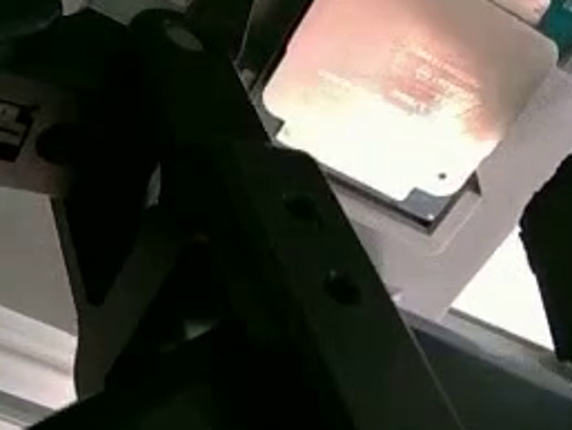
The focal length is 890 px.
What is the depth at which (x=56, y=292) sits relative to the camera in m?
0.21

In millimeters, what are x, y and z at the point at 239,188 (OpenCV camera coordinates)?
(-4, -3, 87)

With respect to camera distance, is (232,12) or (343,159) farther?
(343,159)

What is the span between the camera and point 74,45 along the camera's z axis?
10.5cm

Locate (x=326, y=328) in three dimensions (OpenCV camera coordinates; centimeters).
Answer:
(0.3, 0.9, 7.4)

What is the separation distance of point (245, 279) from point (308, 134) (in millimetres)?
84

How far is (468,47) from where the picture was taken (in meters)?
0.15

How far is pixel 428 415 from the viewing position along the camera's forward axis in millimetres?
71

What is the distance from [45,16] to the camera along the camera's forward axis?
0.10 m

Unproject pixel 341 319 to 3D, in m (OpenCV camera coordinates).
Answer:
(0.005, 0.009, 0.076)

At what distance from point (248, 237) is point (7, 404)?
0.18 metres

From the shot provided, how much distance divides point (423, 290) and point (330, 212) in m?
0.12

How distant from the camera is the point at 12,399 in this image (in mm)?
241

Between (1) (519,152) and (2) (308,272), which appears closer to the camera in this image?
(2) (308,272)

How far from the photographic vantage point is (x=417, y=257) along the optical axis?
0.20 m

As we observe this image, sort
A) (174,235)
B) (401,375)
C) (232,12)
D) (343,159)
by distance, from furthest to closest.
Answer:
(343,159), (232,12), (174,235), (401,375)

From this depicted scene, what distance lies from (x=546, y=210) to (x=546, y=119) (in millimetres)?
37

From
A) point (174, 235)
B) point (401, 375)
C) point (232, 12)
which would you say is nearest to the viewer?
point (401, 375)

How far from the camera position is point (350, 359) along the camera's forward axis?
72mm

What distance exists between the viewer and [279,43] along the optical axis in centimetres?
15.7

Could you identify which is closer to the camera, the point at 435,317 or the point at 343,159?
the point at 343,159

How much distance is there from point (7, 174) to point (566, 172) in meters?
0.09
